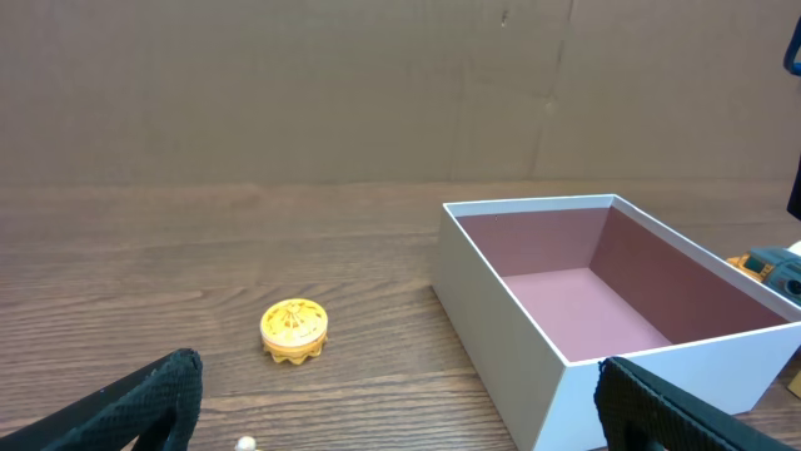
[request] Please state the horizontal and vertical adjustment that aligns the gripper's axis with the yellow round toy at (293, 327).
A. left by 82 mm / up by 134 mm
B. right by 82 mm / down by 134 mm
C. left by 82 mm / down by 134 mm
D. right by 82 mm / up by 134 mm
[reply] C
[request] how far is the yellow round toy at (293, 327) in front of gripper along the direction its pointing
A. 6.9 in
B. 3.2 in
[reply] A
